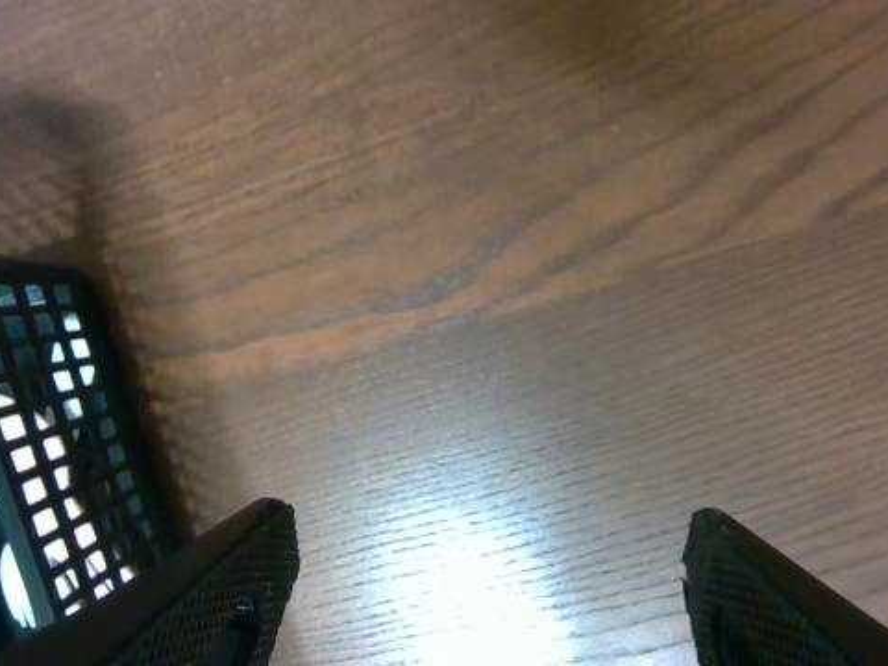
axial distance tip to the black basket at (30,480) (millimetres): 100
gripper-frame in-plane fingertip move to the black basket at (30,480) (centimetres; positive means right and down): (-16.6, 6.8)
